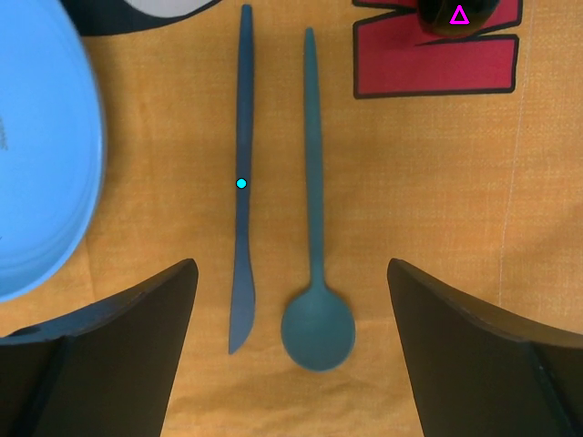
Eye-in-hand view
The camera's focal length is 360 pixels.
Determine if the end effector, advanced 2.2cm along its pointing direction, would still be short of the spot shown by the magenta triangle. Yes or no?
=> yes
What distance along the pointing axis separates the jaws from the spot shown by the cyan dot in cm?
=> 5.5cm.
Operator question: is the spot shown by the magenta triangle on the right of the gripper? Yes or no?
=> yes
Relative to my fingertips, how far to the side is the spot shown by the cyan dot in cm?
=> Probably 2.6cm left.
